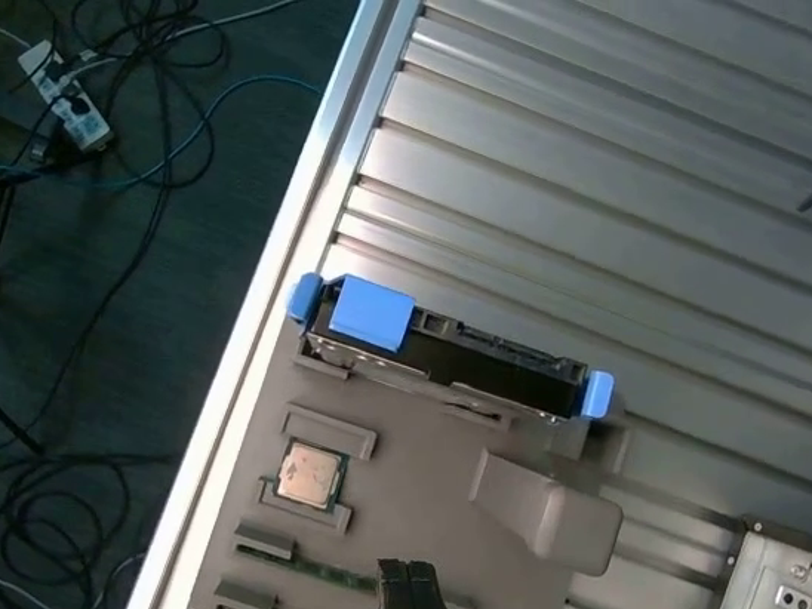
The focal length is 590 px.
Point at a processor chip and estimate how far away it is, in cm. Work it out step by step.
Location: (310, 470)
Endpoints: (280, 466), (338, 484)
Apparent size = √((338 - 280)² + (484 - 466)²) = 61 px
Actual size ≈ 3.6 cm
Distance = focal length · actual size / apparent size = 590 · 3.6 / 61 = 34.8 cm
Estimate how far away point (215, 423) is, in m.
0.360
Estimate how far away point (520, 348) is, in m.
0.212
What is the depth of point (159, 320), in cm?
118.1
